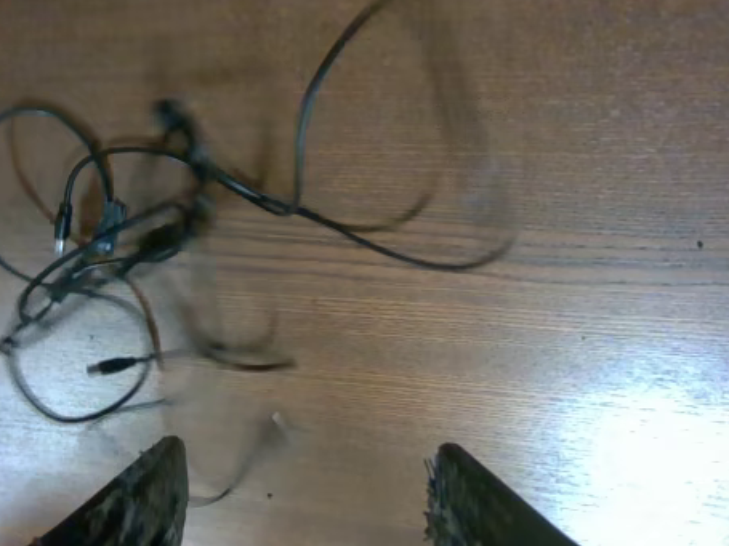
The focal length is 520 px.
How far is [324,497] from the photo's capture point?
358mm

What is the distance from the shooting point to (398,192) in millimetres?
293

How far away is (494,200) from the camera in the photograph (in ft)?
0.945

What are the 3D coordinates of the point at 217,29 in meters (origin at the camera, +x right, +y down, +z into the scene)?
(-0.082, -0.135, 0.280)

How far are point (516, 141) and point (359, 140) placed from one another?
0.082 m

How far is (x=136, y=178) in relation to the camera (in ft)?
1.017

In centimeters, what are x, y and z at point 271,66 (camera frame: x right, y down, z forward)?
(-5.1, -11.4, 28.2)

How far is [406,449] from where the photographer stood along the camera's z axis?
33.9 centimetres

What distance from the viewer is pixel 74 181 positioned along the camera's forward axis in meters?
0.316

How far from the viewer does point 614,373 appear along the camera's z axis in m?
0.307

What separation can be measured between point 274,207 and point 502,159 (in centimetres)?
12.9

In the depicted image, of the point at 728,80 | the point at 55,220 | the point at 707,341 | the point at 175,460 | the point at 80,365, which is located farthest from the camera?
the point at 80,365

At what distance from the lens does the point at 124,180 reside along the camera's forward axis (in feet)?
1.022

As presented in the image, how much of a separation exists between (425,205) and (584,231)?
0.275ft

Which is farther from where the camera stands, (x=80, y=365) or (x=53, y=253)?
(x=80, y=365)

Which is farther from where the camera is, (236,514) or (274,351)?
(236,514)

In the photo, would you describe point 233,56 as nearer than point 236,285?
Yes

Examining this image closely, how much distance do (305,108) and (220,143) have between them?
0.055m

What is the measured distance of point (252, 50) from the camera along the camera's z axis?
28.1cm

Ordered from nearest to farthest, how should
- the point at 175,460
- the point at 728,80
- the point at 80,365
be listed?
the point at 175,460
the point at 728,80
the point at 80,365

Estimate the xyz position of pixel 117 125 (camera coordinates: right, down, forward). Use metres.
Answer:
(-0.150, -0.090, 0.302)

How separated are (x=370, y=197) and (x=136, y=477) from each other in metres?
0.238

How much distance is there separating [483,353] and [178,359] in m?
0.198
